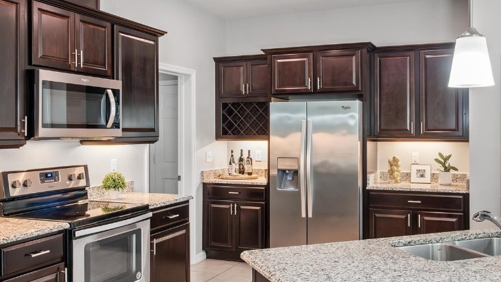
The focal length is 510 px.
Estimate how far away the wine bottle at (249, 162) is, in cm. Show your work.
Edge pixels: (249, 149), (249, 175)
True size ≈ 30.4 cm
Size in pixels = 175 - 149 = 26 px
Distance = focal length × true size / size in pixels = 510 × 30.4 / 26 = 596.3 cm
